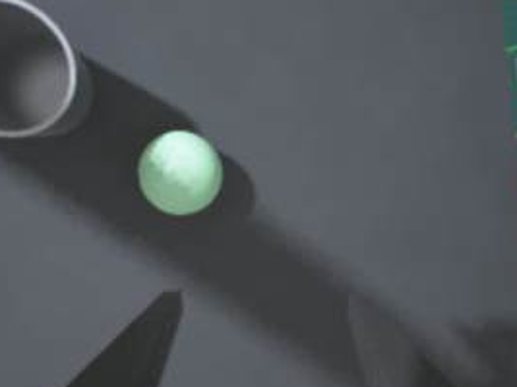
To get the tool pointing straight at the mug, which way do I go and by how much (inches)? Round it. left by 8 / up by 2
Along the approach direction, how far must the gripper still advance to reach the ball (inches)? Round it. Digits only. 8
How deep is the mug relative to the fingertips, in the gripper's pointing direction (inches)? Round it. Digits only. 9
how far till the fingertips are even with the point at (62, 291)
Use inches. Round it. Digits only. 9
Left/right offset of the point at (62, 291) with respect to the end effector (inches)? Round it. left by 7
